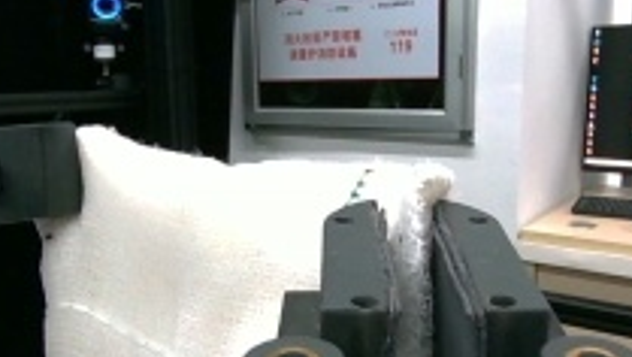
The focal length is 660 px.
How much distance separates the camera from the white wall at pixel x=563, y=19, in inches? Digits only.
57.0

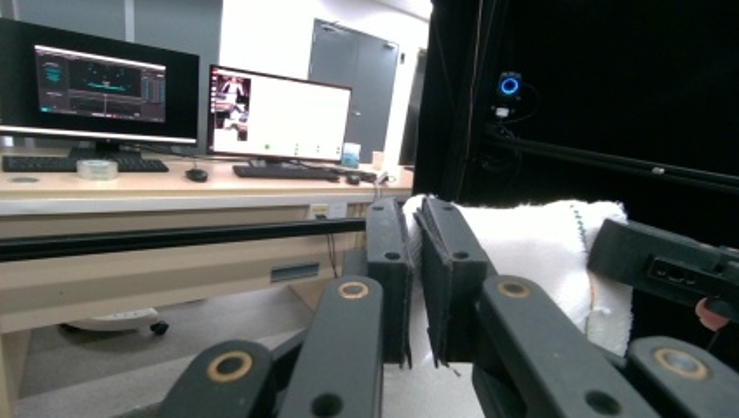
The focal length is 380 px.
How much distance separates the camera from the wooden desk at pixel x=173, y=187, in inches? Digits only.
47.5

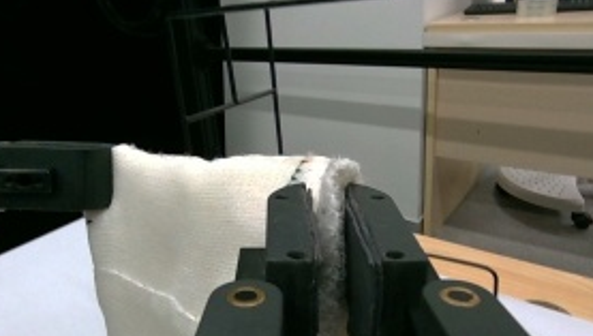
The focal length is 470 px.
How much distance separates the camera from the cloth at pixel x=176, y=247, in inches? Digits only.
5.8

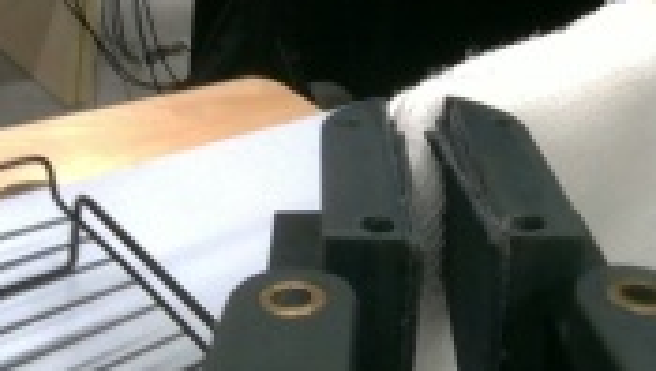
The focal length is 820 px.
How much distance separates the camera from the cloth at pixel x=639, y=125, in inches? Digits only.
5.7

